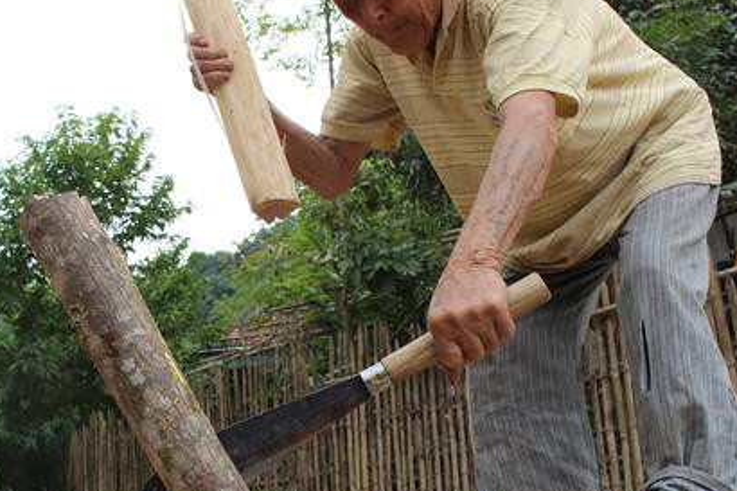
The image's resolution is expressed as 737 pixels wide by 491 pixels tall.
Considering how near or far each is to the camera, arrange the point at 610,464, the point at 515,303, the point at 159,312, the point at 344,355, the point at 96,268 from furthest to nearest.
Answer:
the point at 159,312 → the point at 344,355 → the point at 610,464 → the point at 96,268 → the point at 515,303

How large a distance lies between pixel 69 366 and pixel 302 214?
416 centimetres

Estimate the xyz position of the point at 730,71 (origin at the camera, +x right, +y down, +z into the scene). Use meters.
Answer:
(3.13, -1.51, 8.93)

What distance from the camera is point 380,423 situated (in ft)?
26.9

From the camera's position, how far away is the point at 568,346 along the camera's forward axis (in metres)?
2.57

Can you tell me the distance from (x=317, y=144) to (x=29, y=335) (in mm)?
10359

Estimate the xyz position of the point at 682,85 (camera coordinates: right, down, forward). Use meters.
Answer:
(0.74, -0.38, 2.44)

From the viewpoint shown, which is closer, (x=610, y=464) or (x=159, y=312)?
(x=610, y=464)

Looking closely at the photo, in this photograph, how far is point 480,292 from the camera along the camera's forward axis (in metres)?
1.87

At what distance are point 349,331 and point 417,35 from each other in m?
6.63

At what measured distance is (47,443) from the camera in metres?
27.2

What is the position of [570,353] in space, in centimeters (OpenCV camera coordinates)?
(52, 28, 257)

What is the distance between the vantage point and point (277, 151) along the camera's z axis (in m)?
2.39

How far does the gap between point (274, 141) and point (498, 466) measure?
100 centimetres

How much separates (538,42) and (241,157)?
747 mm

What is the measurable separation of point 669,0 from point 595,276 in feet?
22.9

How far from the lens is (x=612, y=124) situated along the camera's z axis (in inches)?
92.1

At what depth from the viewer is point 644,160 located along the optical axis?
2.34m

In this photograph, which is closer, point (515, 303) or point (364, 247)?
point (515, 303)

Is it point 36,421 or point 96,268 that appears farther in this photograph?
point 36,421

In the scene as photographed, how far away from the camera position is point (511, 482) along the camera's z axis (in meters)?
2.49

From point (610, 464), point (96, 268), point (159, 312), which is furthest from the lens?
point (159, 312)

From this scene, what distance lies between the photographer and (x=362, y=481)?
8366 millimetres
